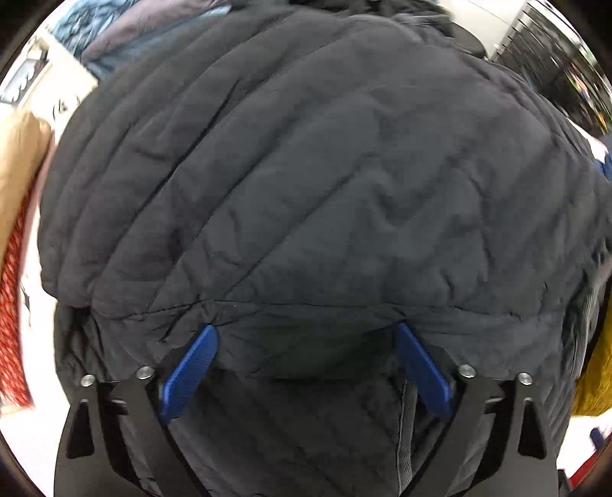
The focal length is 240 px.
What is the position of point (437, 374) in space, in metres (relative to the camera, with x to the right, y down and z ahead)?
(0.050, 0.044, 0.071)

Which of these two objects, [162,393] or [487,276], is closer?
[162,393]

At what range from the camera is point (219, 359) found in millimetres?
120

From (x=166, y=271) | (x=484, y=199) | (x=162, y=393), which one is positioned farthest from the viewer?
(x=166, y=271)

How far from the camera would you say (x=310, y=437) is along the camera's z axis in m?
0.106

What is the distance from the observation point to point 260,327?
11.7 cm

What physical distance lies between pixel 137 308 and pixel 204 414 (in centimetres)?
8.1

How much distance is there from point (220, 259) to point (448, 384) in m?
0.117

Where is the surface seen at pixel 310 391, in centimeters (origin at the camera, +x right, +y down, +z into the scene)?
(0.3, 7.6, 11.8)

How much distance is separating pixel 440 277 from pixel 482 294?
0.034 m

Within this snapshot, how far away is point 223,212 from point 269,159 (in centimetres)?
3.5

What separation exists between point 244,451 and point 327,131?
0.182m

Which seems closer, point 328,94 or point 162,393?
point 162,393

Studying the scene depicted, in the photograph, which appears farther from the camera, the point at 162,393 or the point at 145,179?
the point at 145,179

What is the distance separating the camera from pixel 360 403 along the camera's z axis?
4.53 inches

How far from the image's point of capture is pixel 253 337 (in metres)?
0.118

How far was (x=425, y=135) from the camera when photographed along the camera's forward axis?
97mm

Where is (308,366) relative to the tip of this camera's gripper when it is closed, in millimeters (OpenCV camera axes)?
(2, 25, -13)

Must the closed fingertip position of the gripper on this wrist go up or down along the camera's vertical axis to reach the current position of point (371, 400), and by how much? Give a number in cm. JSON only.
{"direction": "down", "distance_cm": 4.9}

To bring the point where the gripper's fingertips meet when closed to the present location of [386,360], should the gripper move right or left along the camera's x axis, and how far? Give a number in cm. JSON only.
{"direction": "right", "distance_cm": 4.5}

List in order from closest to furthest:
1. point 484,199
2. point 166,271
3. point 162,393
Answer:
point 162,393 < point 484,199 < point 166,271

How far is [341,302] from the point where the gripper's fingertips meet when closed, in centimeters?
2.8

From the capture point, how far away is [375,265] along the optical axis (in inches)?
4.20

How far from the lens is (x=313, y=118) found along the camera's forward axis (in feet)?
0.333

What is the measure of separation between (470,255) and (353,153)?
0.081 metres

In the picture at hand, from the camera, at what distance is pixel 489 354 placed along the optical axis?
0.334ft

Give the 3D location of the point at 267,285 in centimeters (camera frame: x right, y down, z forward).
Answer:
(-1.9, 1.4, 11.4)
